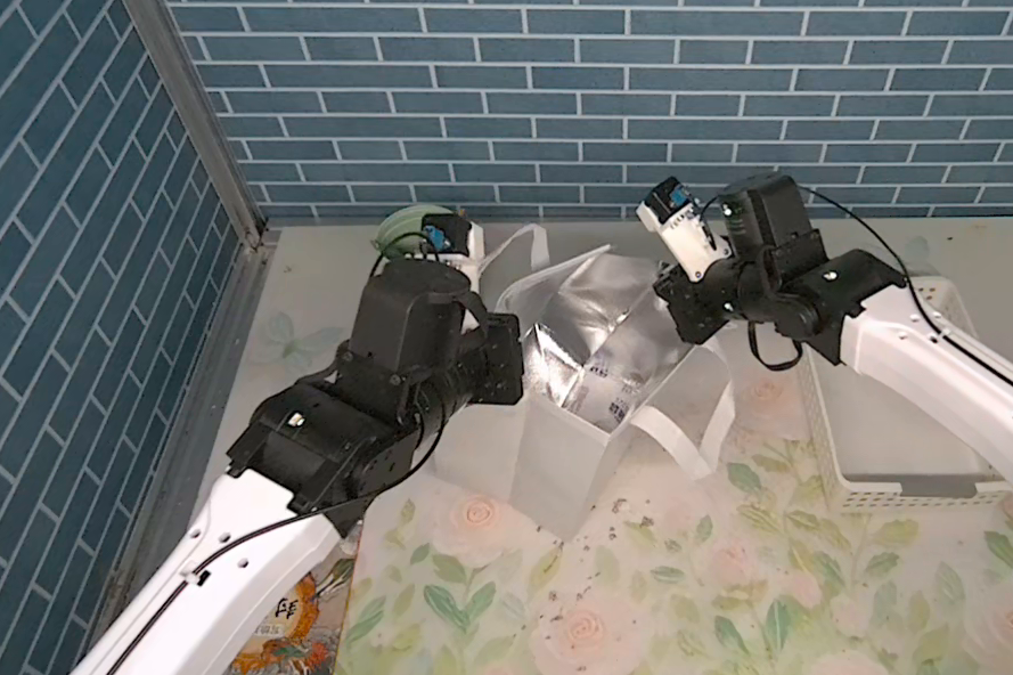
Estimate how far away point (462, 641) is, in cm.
85.6
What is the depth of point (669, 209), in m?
0.76
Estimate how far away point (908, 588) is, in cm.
89.5
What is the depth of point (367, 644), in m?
0.85
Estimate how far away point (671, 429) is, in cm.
79.3
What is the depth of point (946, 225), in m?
1.24
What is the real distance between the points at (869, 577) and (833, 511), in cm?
7.8
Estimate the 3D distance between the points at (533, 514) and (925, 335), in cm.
52.4
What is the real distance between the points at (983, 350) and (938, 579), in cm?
43.9
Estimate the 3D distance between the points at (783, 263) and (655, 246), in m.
0.15
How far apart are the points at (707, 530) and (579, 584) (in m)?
0.15
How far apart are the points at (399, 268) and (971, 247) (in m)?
0.95
